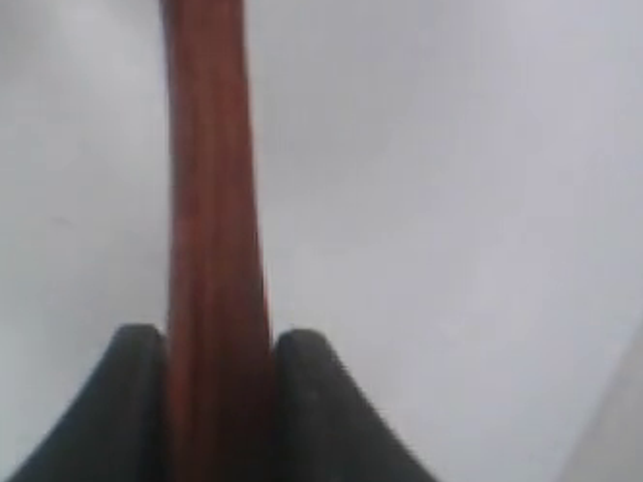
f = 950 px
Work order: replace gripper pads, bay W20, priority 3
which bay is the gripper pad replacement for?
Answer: The gripper pad replacement is for bay W20.
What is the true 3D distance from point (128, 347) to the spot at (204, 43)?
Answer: Roughly 36 millimetres
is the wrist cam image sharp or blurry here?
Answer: It's blurry, with soft edges and little fine detail.
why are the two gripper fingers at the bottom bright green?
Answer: They aren't green, they're dark grey or black.
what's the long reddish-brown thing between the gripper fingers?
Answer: a narrow stick or handle
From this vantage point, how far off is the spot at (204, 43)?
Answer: Roughly 107 millimetres
